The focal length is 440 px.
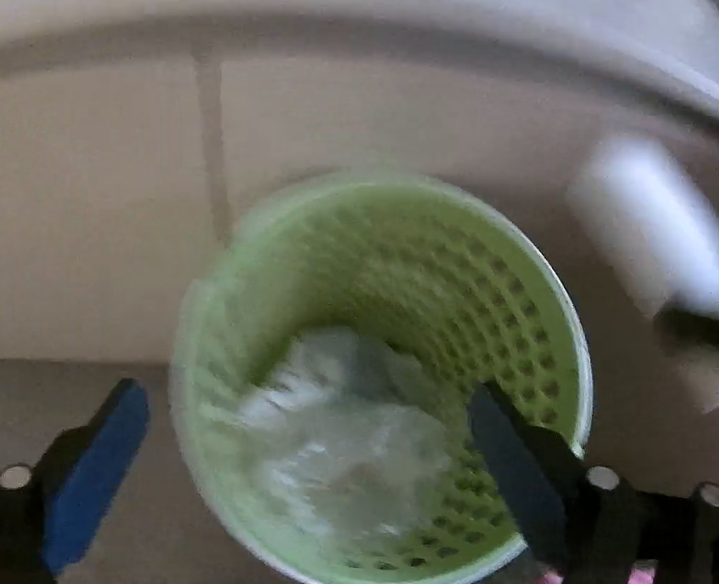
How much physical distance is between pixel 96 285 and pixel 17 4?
14.31 inches

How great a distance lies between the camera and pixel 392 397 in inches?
18.19

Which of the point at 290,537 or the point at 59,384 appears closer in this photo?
the point at 290,537

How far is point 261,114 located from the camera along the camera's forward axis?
0.223 metres

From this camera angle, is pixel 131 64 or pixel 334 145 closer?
pixel 131 64

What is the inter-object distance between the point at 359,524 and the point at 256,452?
0.111 metres

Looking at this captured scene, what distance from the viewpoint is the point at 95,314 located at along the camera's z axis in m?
0.516

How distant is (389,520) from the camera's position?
0.334 meters

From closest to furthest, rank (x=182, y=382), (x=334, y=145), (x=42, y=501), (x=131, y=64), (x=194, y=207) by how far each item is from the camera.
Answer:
(x=42, y=501) → (x=131, y=64) → (x=182, y=382) → (x=334, y=145) → (x=194, y=207)

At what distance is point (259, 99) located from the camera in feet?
0.697

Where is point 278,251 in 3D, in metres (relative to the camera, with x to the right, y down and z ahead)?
(-0.057, -0.029, 0.305)

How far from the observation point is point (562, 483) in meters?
0.075

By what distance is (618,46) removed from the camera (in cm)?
18.0

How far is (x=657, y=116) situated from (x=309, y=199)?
25.8cm

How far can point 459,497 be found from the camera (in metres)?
0.317

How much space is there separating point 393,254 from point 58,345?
25.96 inches

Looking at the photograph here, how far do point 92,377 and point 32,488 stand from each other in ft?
2.993

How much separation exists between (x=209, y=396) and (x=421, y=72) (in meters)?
0.231

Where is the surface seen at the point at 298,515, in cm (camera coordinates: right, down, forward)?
(-4.4, 17.8, 31.6)

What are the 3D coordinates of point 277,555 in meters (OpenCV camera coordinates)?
(-0.040, 0.141, 0.201)

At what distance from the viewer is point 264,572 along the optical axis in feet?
2.498

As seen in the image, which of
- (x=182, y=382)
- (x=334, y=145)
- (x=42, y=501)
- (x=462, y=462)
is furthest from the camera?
(x=462, y=462)

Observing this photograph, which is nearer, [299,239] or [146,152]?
[146,152]
